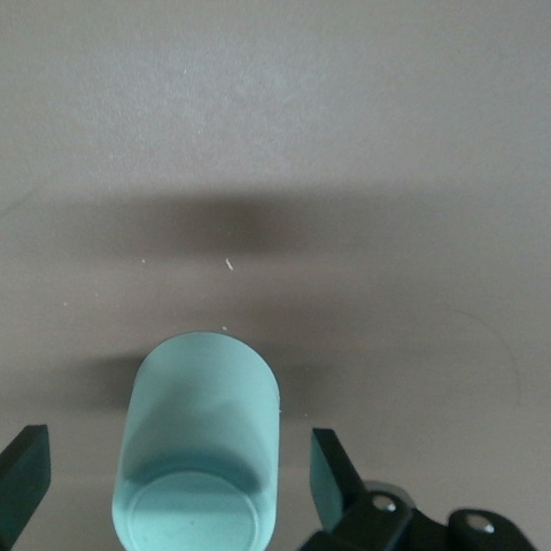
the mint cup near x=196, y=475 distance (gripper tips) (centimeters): 2.4
